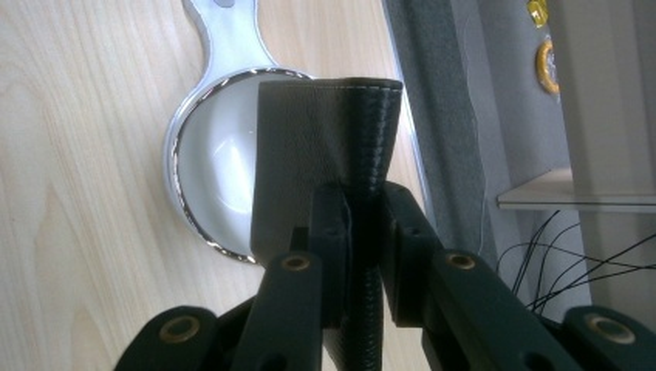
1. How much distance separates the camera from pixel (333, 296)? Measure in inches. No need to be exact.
3 in
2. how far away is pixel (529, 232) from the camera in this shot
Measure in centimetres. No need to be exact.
178 cm
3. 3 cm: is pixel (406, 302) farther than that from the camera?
yep
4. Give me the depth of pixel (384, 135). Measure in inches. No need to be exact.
4 in
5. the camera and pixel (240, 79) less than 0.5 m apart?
yep
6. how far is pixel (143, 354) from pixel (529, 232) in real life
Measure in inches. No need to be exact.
81 in
